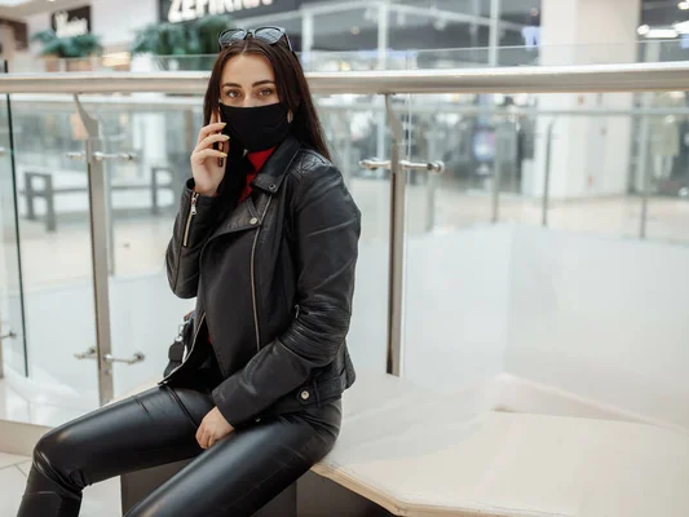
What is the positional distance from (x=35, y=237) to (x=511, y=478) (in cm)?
436

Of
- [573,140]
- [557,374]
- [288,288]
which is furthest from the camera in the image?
[573,140]

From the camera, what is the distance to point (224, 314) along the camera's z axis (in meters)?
1.36

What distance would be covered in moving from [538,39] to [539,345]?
568 centimetres

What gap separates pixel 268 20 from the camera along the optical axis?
11759 millimetres

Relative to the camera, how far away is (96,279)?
90.5 inches

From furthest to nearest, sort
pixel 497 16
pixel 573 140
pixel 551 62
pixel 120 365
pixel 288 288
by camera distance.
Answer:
1. pixel 497 16
2. pixel 573 140
3. pixel 120 365
4. pixel 551 62
5. pixel 288 288

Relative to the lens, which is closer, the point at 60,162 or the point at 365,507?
the point at 365,507

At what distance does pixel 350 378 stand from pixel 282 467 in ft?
0.85

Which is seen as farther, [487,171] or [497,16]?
[497,16]

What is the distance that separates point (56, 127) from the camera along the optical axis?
15.1 ft

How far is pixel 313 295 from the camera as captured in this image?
1303 mm

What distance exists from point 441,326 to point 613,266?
132 cm

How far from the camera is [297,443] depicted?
4.24ft

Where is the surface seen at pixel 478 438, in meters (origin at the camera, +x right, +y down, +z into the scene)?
(0.28, 0.37, 1.46)

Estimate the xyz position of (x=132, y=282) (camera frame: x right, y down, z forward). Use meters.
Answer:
(-1.10, 0.12, 3.68)

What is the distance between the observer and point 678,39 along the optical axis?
1717 millimetres

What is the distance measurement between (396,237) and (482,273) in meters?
3.71

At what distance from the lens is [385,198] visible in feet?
11.7

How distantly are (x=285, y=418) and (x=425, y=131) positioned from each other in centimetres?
504

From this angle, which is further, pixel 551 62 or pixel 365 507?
pixel 551 62

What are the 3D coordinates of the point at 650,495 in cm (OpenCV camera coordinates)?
(54, 42, 125)

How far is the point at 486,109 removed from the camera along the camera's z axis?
19.0 ft
